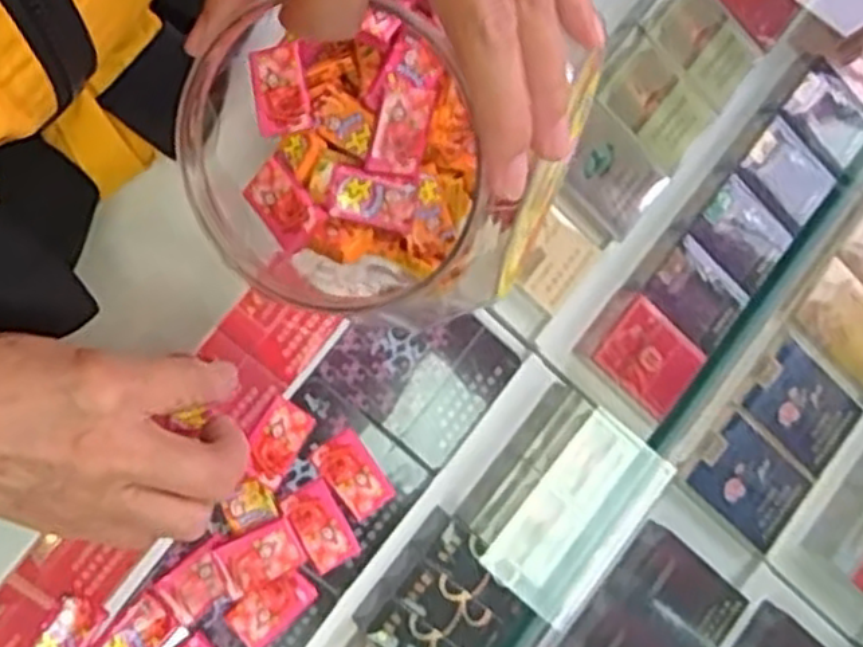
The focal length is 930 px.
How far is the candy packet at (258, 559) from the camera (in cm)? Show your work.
Edge pixels: (222, 597), (305, 557)
Physical span ≈ 3.9 cm
Span in pixels = √((305 − 222)² + (597 − 557)²) = 92 px
Distance = focal length × physical span / span in pixels = 930 × 3.9 / 92 = 39.4 cm
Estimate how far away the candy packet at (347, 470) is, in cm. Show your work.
Edge pixels: (326, 439), (379, 512)
Physical span ≈ 3.9 cm
Span in pixels = √((379 − 326)² + (512 − 439)²) = 90 px
Distance = focal length × physical span / span in pixels = 930 × 3.9 / 90 = 40.3 cm
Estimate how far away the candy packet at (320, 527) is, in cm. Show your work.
Edge pixels: (300, 485), (341, 567)
Physical span ≈ 3.9 cm
Span in pixels = √((341 − 300)² + (567 − 485)²) = 92 px
Distance = focal length × physical span / span in pixels = 930 × 3.9 / 92 = 39.4 cm
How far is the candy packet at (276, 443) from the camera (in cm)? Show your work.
Edge pixels: (296, 403), (249, 476)
Physical span ≈ 3.8 cm
Span in pixels = √((296 − 249)² + (476 − 403)²) = 87 px
Distance = focal length × physical span / span in pixels = 930 × 3.8 / 87 = 40.6 cm
